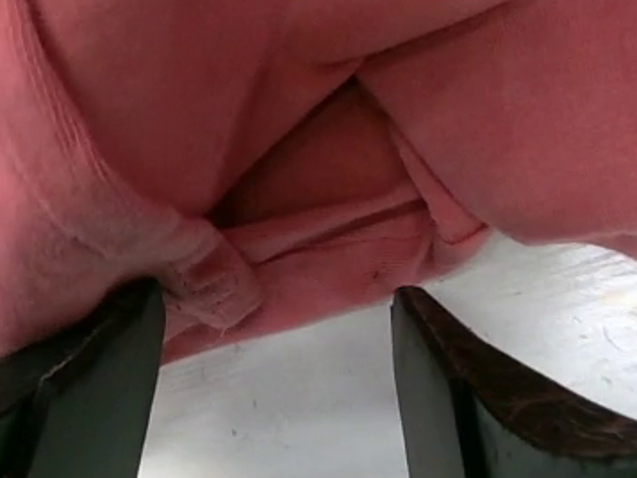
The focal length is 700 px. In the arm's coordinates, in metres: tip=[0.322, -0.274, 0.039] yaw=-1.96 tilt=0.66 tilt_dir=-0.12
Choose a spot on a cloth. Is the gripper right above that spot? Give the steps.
Cloth: at (254, 47)
Where the gripper would land: (278, 294)
Gap right in the picture ~ 0.002 m
Gap up in the picture ~ 0.053 m
Picture right, in the arm's axes = (cos(yaw), sin(yaw)) = (cos(-1.96), sin(-1.96)) = (-0.379, -0.925)
Picture up, in the arm's axes = (-sin(yaw), cos(yaw)) = (0.925, -0.379)
Move = gap right * picture right + gap up * picture up = 0.002 * (-0.379, -0.925) + 0.053 * (0.925, -0.379) = (0.048, -0.022) m
Target = tip + move = (0.322, -0.274) + (0.048, -0.022) = (0.370, -0.296) m
Distance to move = sqrt(0.048**2 + (-0.022)**2) = 0.053 m
Lined up (within 0.02 m)? 0.053 >= 0.02, so no
